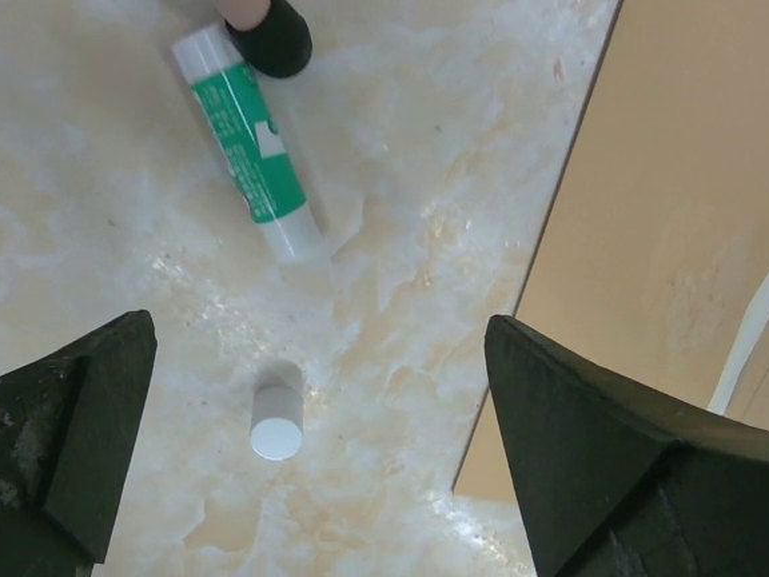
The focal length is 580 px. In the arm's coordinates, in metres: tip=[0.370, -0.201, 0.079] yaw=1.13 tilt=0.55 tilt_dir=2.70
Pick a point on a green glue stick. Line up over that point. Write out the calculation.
Green glue stick: at (216, 72)
Where the gripper would land: (315, 256)
Offset right in the image ~ -0.029 m
Offset up in the image ~ 0.063 m
Image right, in the arm's axes = (cos(yaw), sin(yaw)) = (cos(1.13), sin(1.13)) = (0.427, 0.904)
Image up, in the arm's axes = (-sin(yaw), cos(yaw)) = (-0.904, 0.427)
Move = offset right * image right + offset up * image up = -0.029 * (0.427, 0.904) + 0.063 * (-0.904, 0.427) = (-0.069, 0.001) m
Target = tip + move = (0.370, -0.201) + (-0.069, 0.001) = (0.301, -0.200) m
Distance to move = sqrt((-0.069)**2 + 0.001**2) = 0.069 m
Lined up already (within 0.02 m)? 0.069 >= 0.02, so no
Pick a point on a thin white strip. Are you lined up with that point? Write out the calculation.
Thin white strip: at (760, 310)
Where the gripper would land: (315, 256)
Offset right in the image ~ 0.171 m
Offset up in the image ~ -0.022 m
Image right, in the arm's axes = (cos(yaw), sin(yaw)) = (cos(1.13), sin(1.13)) = (0.427, 0.904)
Image up, in the arm's axes = (-sin(yaw), cos(yaw)) = (-0.904, 0.427)
Move = offset right * image right + offset up * image up = 0.171 * (0.427, 0.904) + (-0.022) * (-0.904, 0.427) = (0.093, 0.145) m
Target = tip + move = (0.370, -0.201) + (0.093, 0.145) = (0.463, -0.056) m
Distance to move = sqrt(0.093**2 + 0.145**2) = 0.172 m
Lined up (within 0.02 m)? 0.172 >= 0.02, so no
